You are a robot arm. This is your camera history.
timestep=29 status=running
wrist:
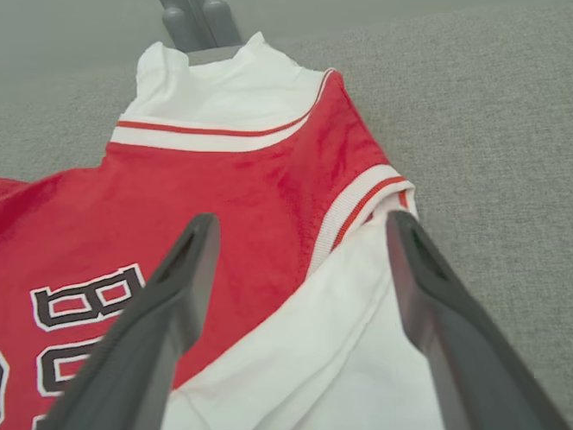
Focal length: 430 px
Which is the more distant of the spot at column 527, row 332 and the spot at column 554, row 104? spot at column 554, row 104
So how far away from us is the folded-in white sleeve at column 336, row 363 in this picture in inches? 6.4
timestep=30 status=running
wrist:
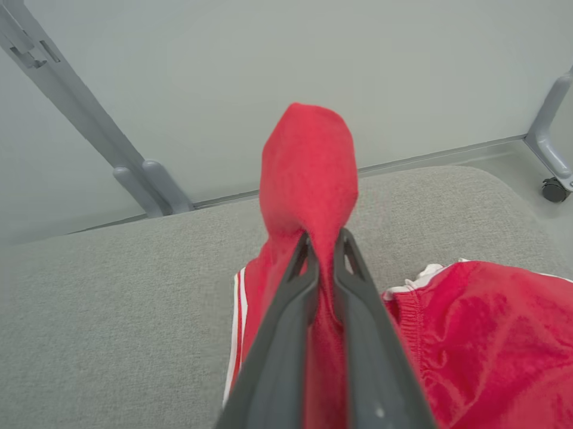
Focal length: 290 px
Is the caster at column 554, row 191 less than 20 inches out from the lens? No
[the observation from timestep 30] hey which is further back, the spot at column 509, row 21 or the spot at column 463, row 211 spot at column 509, row 21
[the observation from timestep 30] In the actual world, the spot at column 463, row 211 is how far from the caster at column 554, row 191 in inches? 26.2
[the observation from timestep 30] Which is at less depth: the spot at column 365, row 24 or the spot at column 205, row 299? spot at column 205, row 299
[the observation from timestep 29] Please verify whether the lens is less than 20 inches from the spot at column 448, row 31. Yes
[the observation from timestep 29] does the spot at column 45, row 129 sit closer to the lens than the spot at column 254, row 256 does No
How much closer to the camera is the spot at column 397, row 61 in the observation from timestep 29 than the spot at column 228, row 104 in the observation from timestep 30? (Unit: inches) 12.1
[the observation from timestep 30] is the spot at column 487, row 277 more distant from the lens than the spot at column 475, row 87 No
